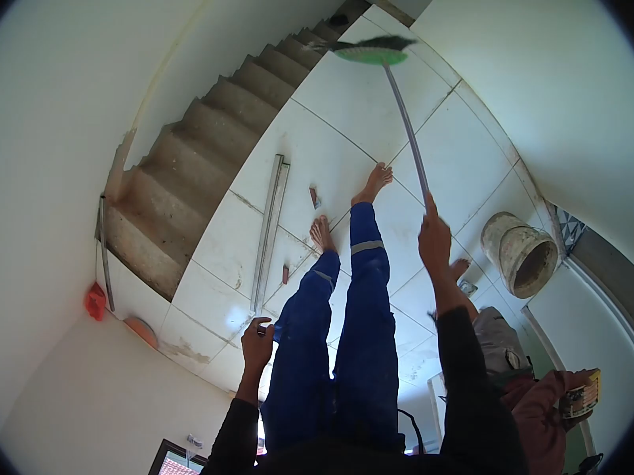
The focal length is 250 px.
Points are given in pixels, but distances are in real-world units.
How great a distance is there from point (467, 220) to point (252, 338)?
1.117 m

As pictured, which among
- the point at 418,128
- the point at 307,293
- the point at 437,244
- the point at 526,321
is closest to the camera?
the point at 437,244

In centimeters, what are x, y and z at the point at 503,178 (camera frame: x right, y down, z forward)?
(97.0, -29.9, 96.2)

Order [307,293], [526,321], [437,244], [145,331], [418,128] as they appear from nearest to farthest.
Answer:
[437,244] → [307,293] → [418,128] → [526,321] → [145,331]

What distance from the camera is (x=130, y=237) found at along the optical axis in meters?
1.354

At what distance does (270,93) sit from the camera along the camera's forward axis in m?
1.755

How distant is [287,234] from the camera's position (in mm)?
1155

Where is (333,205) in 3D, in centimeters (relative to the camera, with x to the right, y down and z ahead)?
(7.5, -14.4, 108.1)

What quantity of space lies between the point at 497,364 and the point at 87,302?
2909 millimetres

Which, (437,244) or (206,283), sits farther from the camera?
(206,283)

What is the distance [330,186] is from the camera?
1.045m

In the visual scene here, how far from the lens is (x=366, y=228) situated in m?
0.887

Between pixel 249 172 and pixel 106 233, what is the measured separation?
4.277 feet

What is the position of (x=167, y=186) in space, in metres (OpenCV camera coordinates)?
(-1.065, -0.361, 1.477)

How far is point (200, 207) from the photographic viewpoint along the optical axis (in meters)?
1.549

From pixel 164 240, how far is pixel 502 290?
2307 millimetres

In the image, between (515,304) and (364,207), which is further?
(515,304)

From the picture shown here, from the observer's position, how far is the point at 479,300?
4.058 ft

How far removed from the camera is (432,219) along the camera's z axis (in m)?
0.499

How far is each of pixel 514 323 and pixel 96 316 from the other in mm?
3760

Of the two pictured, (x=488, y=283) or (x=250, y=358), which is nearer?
(x=250, y=358)

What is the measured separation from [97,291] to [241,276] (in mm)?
1728

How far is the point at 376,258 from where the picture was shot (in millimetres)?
738
